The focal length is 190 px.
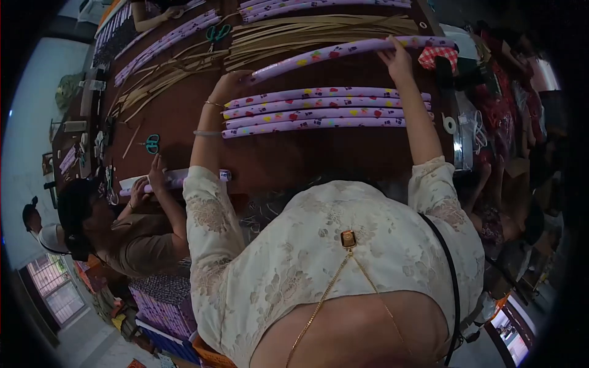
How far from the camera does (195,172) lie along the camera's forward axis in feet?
1.107

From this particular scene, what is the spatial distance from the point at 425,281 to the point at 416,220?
79 mm

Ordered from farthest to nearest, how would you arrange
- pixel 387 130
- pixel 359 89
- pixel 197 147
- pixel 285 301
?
pixel 387 130 > pixel 359 89 > pixel 197 147 > pixel 285 301

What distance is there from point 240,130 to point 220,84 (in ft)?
0.653

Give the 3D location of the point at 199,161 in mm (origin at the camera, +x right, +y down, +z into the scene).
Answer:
(-190, -55, 363)

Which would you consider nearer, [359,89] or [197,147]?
[197,147]

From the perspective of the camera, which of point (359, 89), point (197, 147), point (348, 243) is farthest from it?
point (359, 89)

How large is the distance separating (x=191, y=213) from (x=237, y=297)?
0.187 metres

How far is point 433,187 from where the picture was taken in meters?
0.257

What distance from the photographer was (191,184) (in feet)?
1.077

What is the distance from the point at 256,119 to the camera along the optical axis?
0.551m

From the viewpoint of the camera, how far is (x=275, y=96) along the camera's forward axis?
0.530m

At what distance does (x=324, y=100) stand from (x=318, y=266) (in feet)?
1.577

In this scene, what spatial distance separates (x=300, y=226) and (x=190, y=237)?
18.5 cm

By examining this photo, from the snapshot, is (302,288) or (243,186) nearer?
(302,288)

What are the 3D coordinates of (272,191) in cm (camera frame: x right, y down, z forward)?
(-5.4, 1.2, 60.7)

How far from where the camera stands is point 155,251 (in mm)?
477

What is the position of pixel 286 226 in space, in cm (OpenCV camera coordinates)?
(-0.3, 5.3, 24.8)

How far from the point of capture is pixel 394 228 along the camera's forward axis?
0.651 feet

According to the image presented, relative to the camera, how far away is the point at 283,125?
54.3 cm

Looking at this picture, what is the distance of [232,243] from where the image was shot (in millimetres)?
298

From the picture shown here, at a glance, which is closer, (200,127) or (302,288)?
(302,288)

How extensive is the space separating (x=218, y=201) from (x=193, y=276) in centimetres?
14.9
